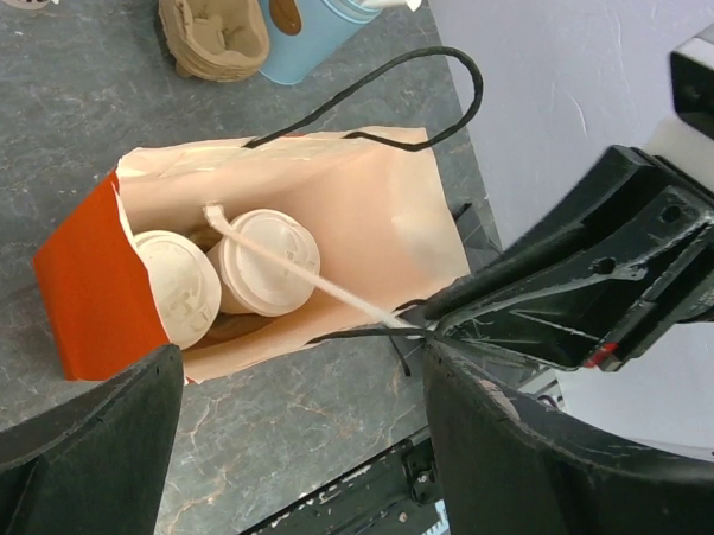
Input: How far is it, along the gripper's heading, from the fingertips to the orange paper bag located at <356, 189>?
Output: Something like 23.6 centimetres.
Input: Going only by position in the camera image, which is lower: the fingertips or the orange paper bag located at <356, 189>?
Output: In the camera image, the fingertips appear lower than the orange paper bag located at <356, 189>.
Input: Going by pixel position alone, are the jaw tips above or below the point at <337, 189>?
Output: In the shot, the jaw tips are below the point at <337, 189>.
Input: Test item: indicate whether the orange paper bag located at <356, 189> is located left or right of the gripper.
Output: Right for the orange paper bag located at <356, 189>.
